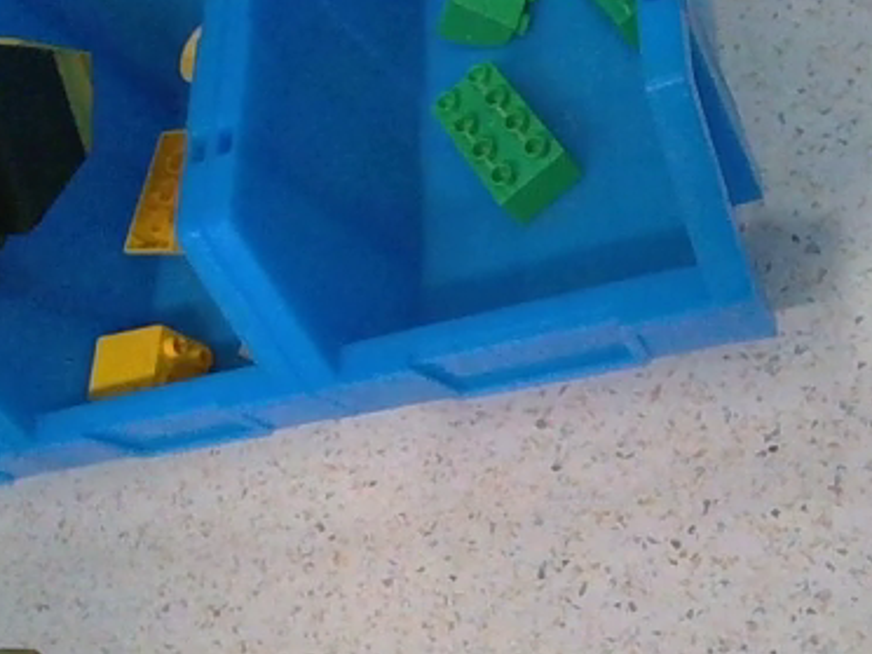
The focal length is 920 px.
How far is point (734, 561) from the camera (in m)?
0.286
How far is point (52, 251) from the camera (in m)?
0.400
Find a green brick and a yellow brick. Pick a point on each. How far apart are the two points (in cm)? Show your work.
Green brick: pixel (505, 144), depth: about 35.1 cm
Yellow brick: pixel (141, 357), depth: about 38.9 cm
Difference across the image: about 17.4 cm
Depth difference = 38.9 - 35.1 = 3.8 cm
Distance = sqrt(difference across the image^2 + depth difference^2) = sqrt(17.4^2 + 3.8^2) = 17.8 cm
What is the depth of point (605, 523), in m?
0.310
